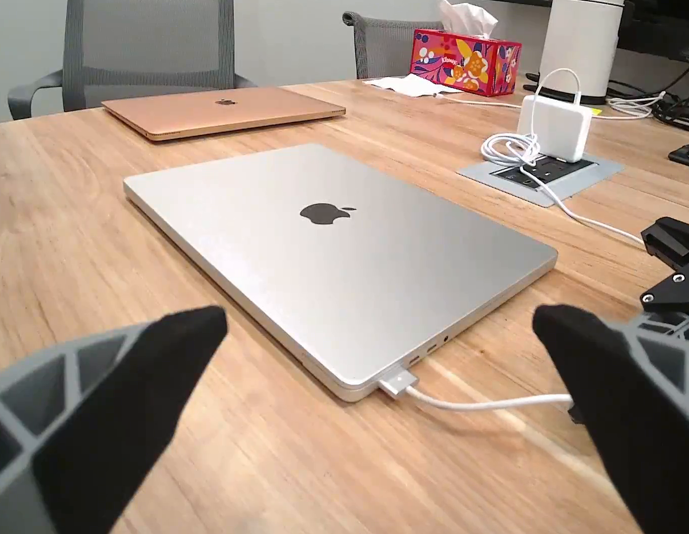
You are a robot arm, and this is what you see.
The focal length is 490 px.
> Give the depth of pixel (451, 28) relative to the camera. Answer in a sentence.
From where the picture was taken, pixel (451, 28) is about 103.0cm away.
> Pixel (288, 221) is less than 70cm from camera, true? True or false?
true
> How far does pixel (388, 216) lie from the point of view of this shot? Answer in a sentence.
From the look of it, pixel (388, 216) is 40.5cm from the camera.
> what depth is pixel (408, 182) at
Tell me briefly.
The depth of pixel (408, 182) is 51.7cm.
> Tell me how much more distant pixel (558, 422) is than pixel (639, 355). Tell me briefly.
The depth offset of pixel (558, 422) relative to pixel (639, 355) is 16.7cm.
